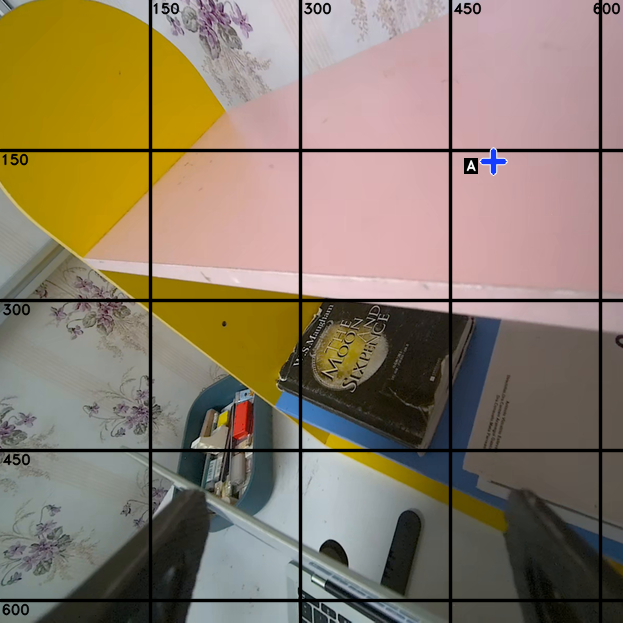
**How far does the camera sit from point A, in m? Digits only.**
0.113

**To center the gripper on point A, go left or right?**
right

